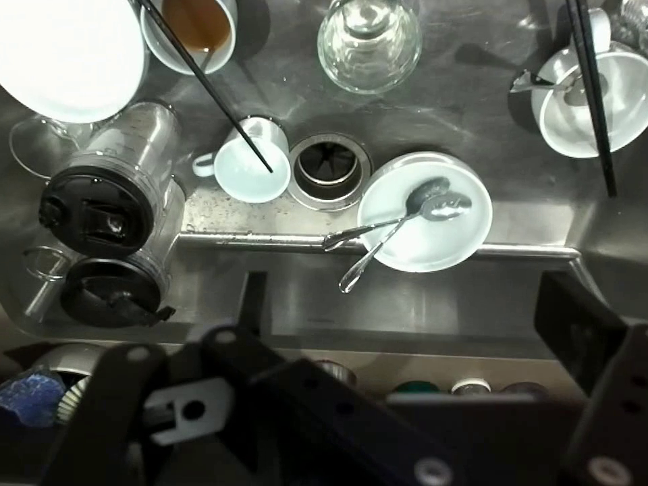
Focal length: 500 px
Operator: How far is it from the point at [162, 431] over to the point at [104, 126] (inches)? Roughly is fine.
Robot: around 20 inches
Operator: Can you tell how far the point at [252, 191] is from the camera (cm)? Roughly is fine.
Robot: around 59 centimeters
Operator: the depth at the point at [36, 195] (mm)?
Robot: around 584 millimeters
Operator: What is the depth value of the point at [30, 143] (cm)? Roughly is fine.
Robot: around 56 centimeters
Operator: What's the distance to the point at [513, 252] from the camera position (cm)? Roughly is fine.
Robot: around 70 centimeters
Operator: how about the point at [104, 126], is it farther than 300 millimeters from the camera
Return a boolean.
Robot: true
